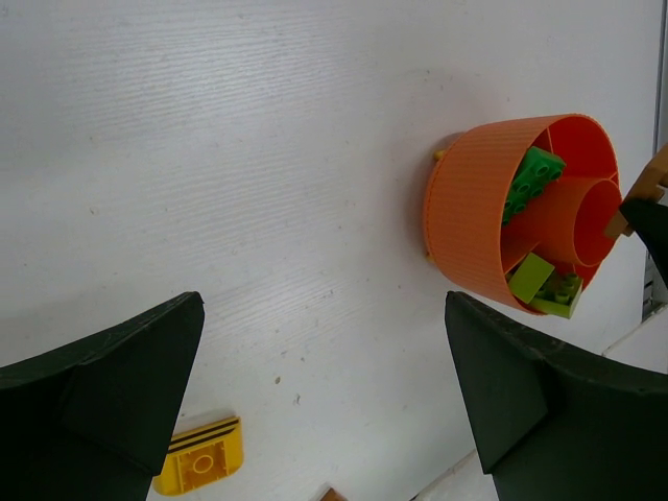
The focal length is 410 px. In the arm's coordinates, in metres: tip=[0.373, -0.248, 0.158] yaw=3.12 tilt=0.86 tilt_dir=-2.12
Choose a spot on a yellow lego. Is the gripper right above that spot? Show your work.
Yellow lego: at (205, 454)
Going straight down, the gripper lands at: (220, 249)
Gap right in the picture ≈ -0.021 m
Gap up in the picture ≈ -0.137 m
Picture right, in the arm's axes = (cos(yaw), sin(yaw)) = (cos(3.12), sin(3.12)) = (-1.000, 0.022)
Picture up, in the arm's axes = (-sin(yaw), cos(yaw)) = (-0.022, -1.000)
Move = gap right * picture right + gap up * picture up = -0.021 * (-1.000, 0.022) + (-0.137) * (-0.022, -1.000) = (0.024, 0.137) m
Target = tip + move = (0.373, -0.248) + (0.024, 0.137) = (0.397, -0.111) m
Length of the move = sqrt(0.024^2 + 0.137^2) = 0.139 m
Lined up (within 0.02 m)? 0.139 >= 0.02, so no
